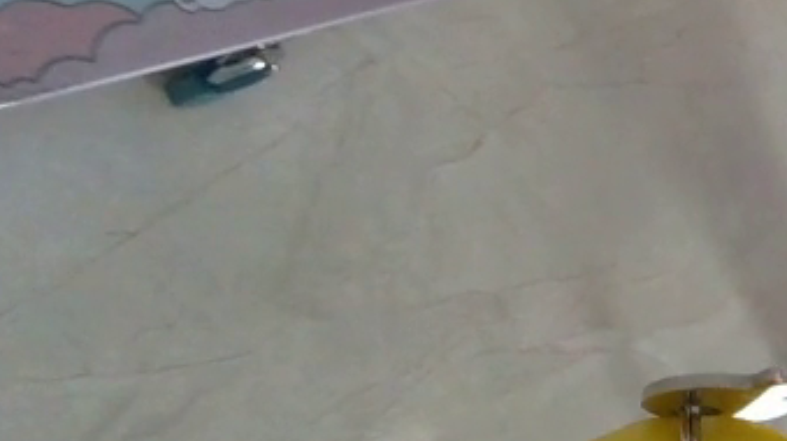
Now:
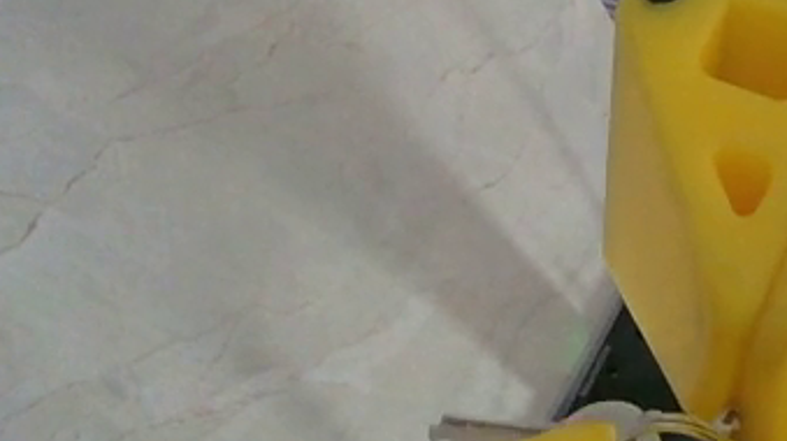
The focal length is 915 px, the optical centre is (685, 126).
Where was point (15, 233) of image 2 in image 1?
[465, 146]
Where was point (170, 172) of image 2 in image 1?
[582, 125]
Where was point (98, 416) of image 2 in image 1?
[484, 326]
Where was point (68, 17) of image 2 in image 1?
out of view
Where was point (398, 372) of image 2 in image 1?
[705, 364]
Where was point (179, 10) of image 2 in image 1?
out of view
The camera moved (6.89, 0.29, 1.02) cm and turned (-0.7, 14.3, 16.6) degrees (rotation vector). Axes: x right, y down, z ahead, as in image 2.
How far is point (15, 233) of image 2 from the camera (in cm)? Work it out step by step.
Same point in image 1: (465, 146)
Lens distortion: too large to triangulate
Depth by eye ~ 31.3 cm
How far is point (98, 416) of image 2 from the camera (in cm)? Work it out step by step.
Same point in image 1: (484, 326)
Lens distortion: too large to triangulate
Depth by eye ~ 31.6 cm
